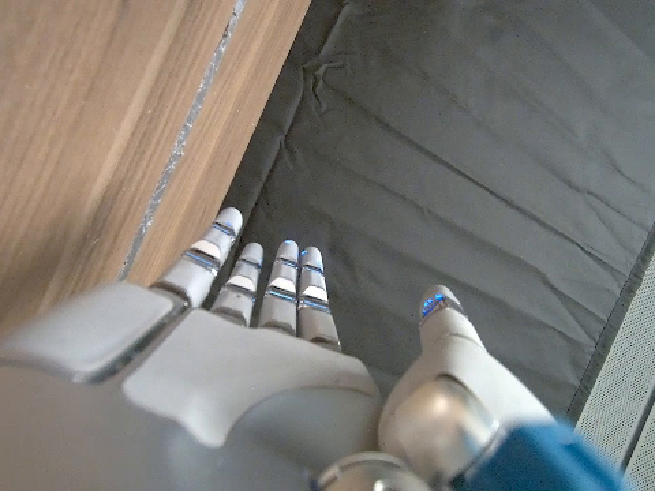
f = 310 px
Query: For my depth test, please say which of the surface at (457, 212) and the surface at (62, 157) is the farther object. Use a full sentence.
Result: Looking at the surface at (457, 212) and the surface at (62, 157), the one further back is the surface at (457, 212).
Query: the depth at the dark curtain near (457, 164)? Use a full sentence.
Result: Measured from the camera, the dark curtain near (457, 164) is 57.2 centimeters away.
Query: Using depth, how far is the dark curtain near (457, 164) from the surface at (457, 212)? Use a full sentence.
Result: As the crow flies, the dark curtain near (457, 164) to the surface at (457, 212) is 8.1 centimeters.
